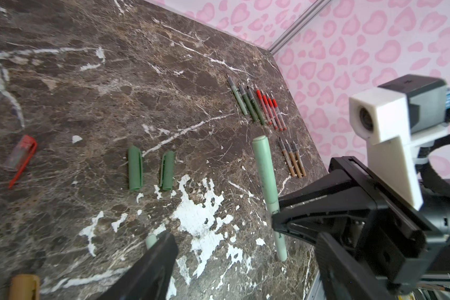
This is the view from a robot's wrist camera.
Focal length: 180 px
left or right for the pale green pen @ (265, 175)
[a] right
[b] left
[a]
Need depth of the pale green pen @ (265, 175) from the camera.
[a] 0.218 meters
[b] 0.309 meters
[c] 0.154 meters
[d] 0.109 meters
[c]
